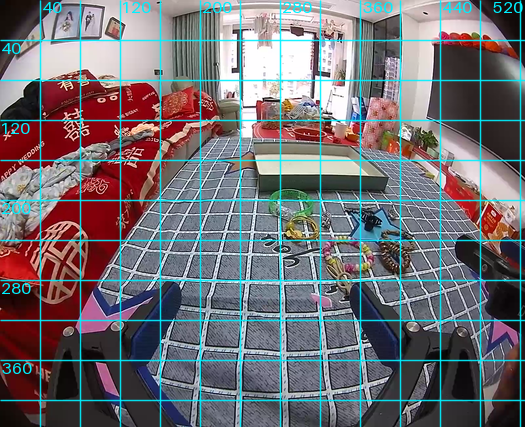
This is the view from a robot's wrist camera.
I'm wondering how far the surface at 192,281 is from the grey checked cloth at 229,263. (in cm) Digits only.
5.2
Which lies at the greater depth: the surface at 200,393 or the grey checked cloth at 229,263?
grey checked cloth at 229,263
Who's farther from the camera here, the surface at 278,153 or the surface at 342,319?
surface at 278,153
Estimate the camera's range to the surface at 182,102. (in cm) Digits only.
180.1
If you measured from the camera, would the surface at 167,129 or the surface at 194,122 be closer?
surface at 167,129
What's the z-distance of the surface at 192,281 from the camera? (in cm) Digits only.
22.3
